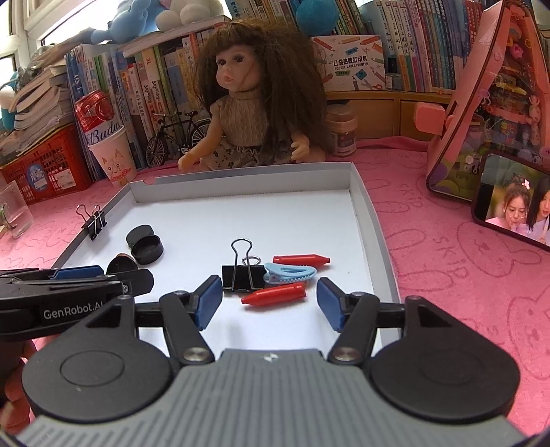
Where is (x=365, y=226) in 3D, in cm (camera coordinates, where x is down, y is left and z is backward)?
(0.6, -8.0, -21.0)

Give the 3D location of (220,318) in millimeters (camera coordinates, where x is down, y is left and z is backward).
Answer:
(72, 37, -173)

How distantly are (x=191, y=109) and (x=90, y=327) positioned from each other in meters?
0.445

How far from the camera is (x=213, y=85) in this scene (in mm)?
324

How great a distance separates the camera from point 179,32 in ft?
1.098

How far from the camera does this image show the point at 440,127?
0.803 feet

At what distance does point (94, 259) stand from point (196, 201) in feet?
0.477

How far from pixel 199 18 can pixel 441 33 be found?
440 mm

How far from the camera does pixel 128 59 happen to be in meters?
0.357

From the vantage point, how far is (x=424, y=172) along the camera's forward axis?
30.2 cm

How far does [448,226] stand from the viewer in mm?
214

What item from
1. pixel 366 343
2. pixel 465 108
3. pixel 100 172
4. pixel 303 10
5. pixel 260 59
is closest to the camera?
pixel 366 343

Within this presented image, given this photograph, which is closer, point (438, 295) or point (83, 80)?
point (438, 295)

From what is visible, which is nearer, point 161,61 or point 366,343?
point 366,343

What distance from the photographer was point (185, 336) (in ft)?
0.209

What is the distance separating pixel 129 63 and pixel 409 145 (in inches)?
20.63

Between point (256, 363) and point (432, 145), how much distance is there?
34.0 cm

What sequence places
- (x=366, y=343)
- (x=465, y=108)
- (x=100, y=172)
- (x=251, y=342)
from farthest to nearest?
(x=100, y=172), (x=465, y=108), (x=251, y=342), (x=366, y=343)

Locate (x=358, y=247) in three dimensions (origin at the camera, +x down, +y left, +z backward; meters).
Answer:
(0.024, -0.075, -0.211)

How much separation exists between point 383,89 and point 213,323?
0.413 meters

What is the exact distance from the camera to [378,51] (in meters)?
0.322

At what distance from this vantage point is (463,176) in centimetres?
22.6
